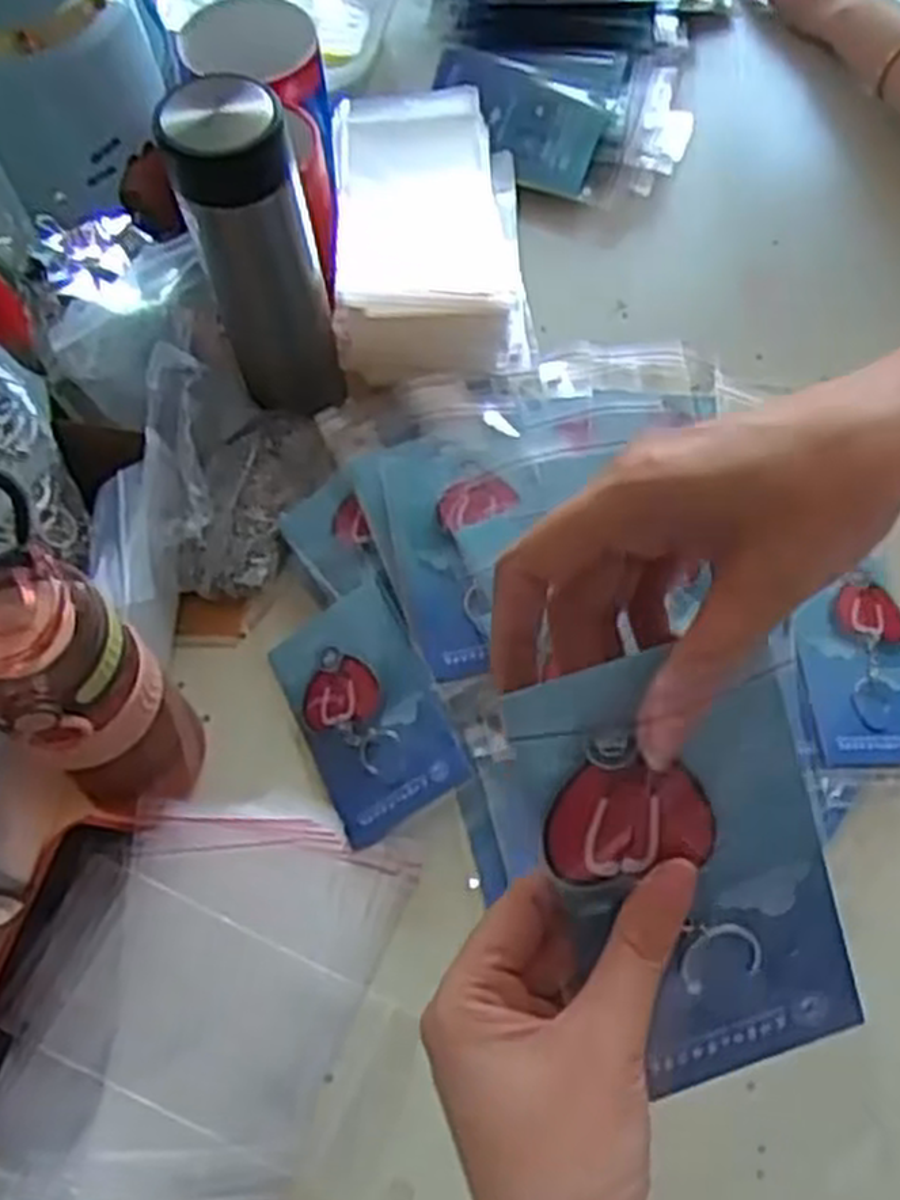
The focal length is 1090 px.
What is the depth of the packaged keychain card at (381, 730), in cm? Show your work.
Edge pixels: (320, 611), (414, 815)
Physical span across the view ≈ 12.7 cm
Apparent span = √((414 - 320)² + (815 - 611)²) = 225 px
Distance = focal length · physical span / apparent span = 1090 · 12.7 / 225 = 61.5 cm
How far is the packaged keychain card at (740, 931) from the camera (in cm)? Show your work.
Edge pixels: (600, 666), (708, 1081)
Physical span across the view ≈ 12.7 cm
Apparent span = √((708 - 600)² + (1081 - 666)²) = 429 px
Distance = focal length · physical span / apparent span = 1090 · 12.7 / 429 = 32.3 cm
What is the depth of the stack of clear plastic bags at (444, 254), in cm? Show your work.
Edge pixels: (429, 92), (427, 377)
Physical span across the view ≈ 19.1 cm
Apparent span = √((429 - 427)² + (377 - 92)²) = 285 px
Distance = focal length · physical span / apparent span = 1090 · 19.1 / 285 = 73.0 cm
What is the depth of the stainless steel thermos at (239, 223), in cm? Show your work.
Edge pixels: (211, 74), (297, 415)
Physical span across the view ≈ 20.2 cm
Apparent span = √((297 - 211)² + (415 - 74)²) = 352 px
Distance = focal length · physical span / apparent span = 1090 · 20.2 / 352 = 62.6 cm
